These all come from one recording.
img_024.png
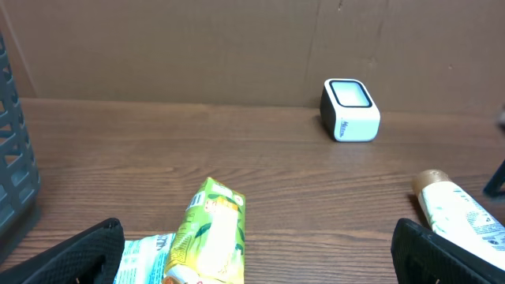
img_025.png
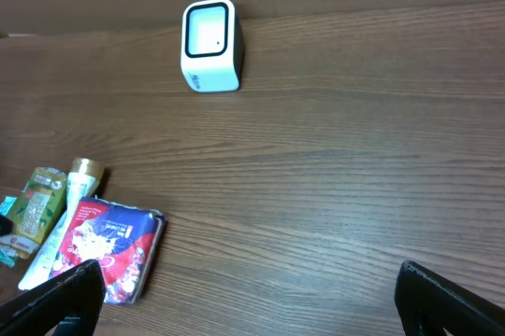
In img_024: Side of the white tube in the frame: right.
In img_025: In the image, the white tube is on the left.
